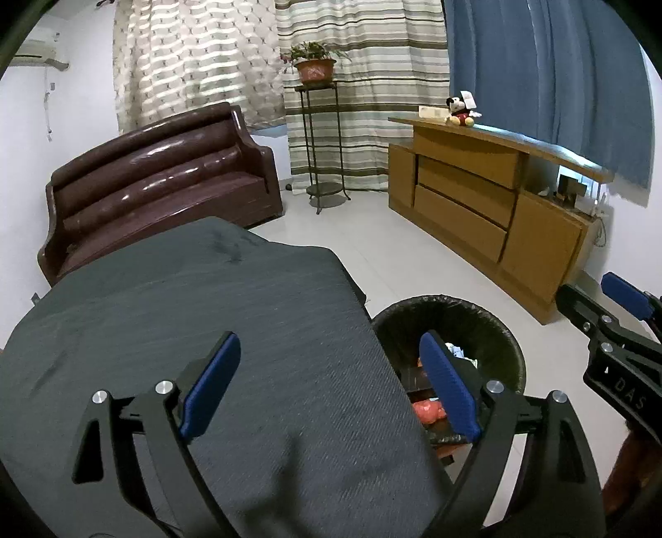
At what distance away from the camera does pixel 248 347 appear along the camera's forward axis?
21.0 cm

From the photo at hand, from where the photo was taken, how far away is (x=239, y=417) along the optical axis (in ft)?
0.512

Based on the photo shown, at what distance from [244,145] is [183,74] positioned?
905mm

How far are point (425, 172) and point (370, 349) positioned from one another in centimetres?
130.1

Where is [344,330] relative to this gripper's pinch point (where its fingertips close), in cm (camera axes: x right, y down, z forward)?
(1.2, 2.1, 9.0)

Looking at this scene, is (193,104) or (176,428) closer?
(176,428)

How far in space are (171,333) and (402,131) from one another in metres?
1.915

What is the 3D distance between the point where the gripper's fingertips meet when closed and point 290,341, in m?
0.095

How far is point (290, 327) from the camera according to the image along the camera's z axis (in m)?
0.226

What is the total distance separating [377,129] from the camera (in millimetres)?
1713

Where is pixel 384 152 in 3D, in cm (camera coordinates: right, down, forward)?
(41.4, -89.8, 181.7)

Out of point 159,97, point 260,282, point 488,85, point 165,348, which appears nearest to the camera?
point 165,348

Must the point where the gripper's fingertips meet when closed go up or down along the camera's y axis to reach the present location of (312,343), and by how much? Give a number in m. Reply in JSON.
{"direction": "down", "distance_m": 0.030}

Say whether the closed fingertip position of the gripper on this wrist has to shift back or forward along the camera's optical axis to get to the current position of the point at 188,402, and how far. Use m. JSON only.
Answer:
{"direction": "back", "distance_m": 0.070}

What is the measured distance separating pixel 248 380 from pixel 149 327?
0.152 m

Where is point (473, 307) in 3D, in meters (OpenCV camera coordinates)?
(0.225, 0.063, 0.355)

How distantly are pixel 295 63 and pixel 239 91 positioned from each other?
2.163 ft

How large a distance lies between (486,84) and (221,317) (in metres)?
1.744

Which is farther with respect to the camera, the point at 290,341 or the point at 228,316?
the point at 228,316

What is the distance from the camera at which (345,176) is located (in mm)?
1956

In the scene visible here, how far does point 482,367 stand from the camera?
1.115 feet

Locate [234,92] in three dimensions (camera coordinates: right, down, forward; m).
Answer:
(-0.813, -1.458, 1.644)

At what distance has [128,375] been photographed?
0.578ft

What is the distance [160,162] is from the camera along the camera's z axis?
4.953ft

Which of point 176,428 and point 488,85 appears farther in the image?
point 488,85

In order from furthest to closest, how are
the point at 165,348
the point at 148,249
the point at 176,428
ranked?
the point at 148,249
the point at 165,348
the point at 176,428

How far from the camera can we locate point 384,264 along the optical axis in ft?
4.064
